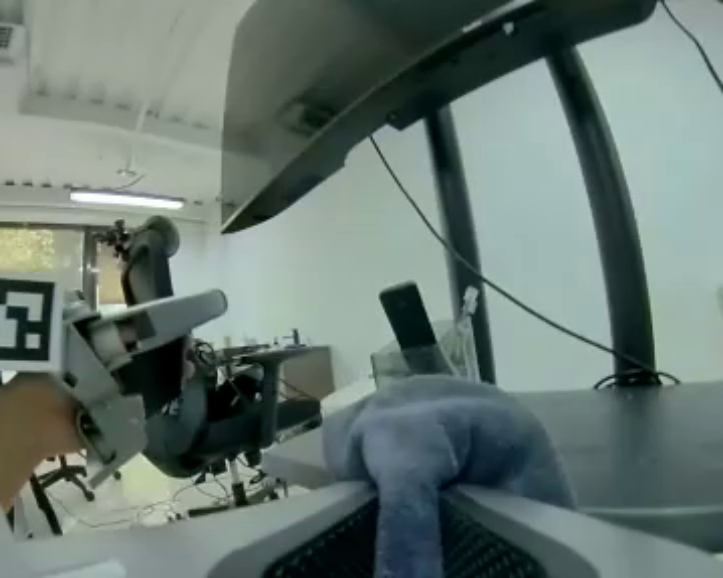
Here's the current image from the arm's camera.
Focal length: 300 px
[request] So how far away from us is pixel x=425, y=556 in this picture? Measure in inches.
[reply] ~2.8 in
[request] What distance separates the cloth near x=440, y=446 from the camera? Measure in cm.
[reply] ~8.6 cm
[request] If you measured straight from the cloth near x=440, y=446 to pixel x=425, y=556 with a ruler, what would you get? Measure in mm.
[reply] ~37 mm
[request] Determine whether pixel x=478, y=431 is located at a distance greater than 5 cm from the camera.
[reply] yes
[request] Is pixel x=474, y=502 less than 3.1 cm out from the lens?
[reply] no
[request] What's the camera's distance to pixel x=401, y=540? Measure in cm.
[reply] ~7.4 cm
